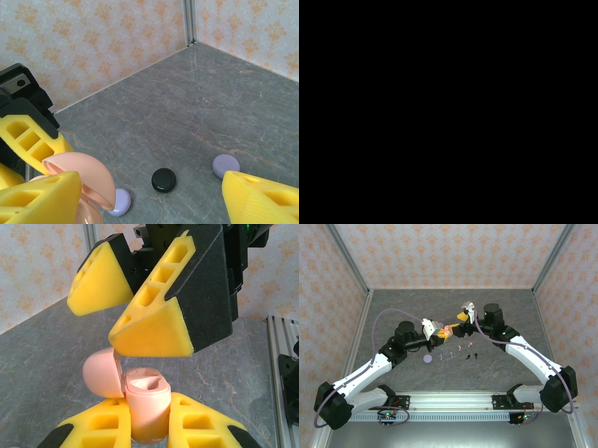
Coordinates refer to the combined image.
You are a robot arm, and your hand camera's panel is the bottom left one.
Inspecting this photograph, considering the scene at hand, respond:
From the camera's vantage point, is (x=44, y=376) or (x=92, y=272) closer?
(x=92, y=272)

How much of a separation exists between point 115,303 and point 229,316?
10.5 centimetres

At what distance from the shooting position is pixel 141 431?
0.074m

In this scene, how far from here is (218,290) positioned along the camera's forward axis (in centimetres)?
8.4

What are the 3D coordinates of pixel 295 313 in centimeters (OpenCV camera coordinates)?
(49.9, -7.7, 61.0)

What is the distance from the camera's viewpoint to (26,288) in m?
0.580

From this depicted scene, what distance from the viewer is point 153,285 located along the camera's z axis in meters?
0.084

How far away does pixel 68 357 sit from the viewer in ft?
1.505

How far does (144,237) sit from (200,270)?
107 mm

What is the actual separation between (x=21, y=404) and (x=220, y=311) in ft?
1.374

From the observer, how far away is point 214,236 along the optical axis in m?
0.073

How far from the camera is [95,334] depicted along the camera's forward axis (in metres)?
0.535

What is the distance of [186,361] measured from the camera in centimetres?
46.2

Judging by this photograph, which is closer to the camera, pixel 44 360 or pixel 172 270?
pixel 172 270

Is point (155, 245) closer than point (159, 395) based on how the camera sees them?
No

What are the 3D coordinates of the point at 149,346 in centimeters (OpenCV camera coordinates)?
(0.1, 0.5, 8.8)

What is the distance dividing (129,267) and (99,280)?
31 mm
